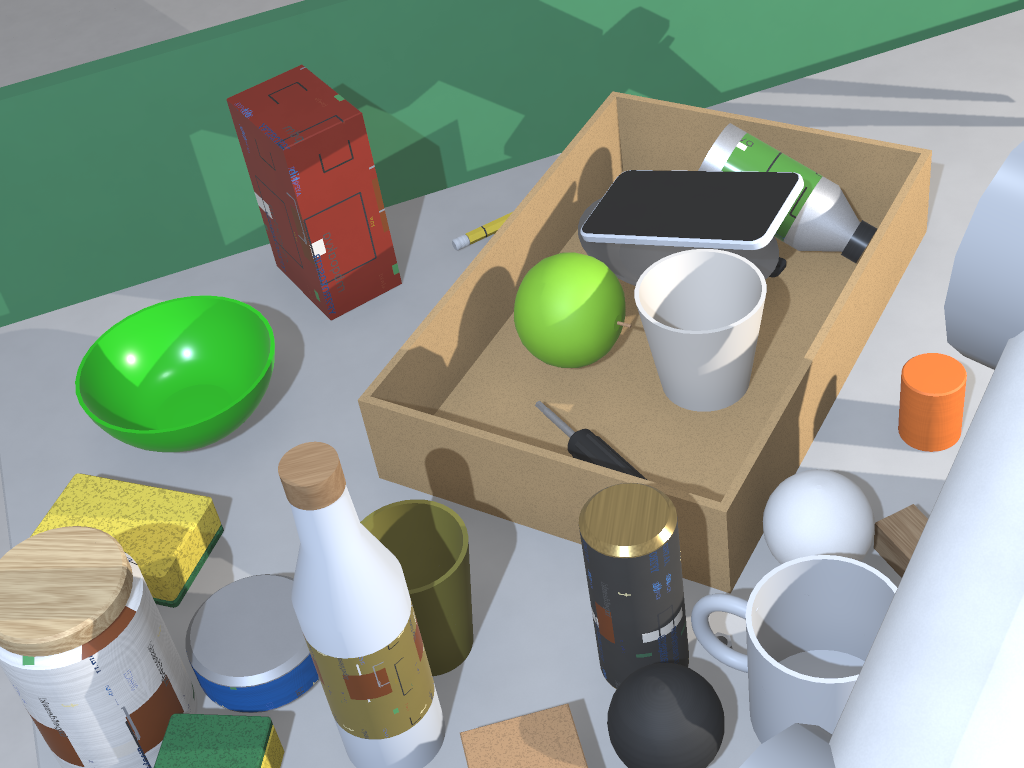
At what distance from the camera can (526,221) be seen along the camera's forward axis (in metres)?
1.14

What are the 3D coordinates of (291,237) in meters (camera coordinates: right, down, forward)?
(-0.168, -0.111, 1.163)

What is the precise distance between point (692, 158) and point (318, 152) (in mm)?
313

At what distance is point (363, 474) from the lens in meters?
1.06

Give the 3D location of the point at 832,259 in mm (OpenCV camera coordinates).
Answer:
(242, -94, 1153)

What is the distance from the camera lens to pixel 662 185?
112.9 centimetres

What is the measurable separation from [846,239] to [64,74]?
618 millimetres

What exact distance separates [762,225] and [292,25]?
1.410 ft

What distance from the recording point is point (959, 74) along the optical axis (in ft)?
4.31

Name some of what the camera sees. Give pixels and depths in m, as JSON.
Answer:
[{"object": "can", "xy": [250, 646], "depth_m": 0.915}, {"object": "jar", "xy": [89, 649], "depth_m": 0.818}]

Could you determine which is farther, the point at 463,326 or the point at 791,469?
the point at 463,326

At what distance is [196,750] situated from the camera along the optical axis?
2.838 ft

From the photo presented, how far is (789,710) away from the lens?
2.661 ft

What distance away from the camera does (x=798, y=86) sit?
1331 millimetres

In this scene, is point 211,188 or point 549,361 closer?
point 549,361

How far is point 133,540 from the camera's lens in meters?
0.99

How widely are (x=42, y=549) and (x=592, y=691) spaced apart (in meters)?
0.33

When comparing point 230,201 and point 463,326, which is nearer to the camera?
point 463,326
